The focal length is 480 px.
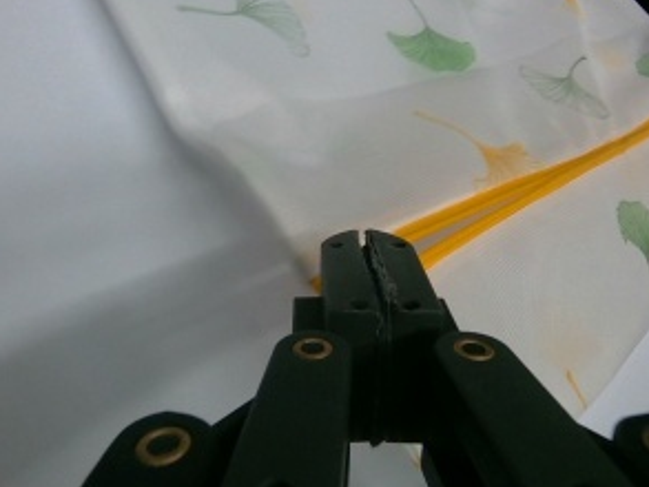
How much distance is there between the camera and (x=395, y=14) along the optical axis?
0.244 metres

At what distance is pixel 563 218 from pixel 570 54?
139mm

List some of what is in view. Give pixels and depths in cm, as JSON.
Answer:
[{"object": "fabric", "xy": [384, 98], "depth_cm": 21.4}]

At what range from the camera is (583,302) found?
0.218 m

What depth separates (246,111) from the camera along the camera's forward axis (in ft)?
0.584

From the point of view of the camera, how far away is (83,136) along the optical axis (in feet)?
0.484

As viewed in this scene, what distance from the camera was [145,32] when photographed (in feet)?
0.566

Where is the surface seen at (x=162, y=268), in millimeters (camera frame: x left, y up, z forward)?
(48, -8, 143)

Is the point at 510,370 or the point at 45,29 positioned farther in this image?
the point at 45,29

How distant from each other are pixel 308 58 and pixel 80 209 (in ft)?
0.374

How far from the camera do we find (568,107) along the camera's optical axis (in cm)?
28.1

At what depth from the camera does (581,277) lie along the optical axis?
0.733ft

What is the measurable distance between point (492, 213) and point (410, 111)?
0.059m

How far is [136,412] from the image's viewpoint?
0.411 feet

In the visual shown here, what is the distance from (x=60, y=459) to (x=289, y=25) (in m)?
0.179

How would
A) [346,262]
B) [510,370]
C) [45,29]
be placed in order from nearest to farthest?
[510,370], [346,262], [45,29]

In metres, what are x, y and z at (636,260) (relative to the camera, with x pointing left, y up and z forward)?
(-0.162, -0.009, 0.249)
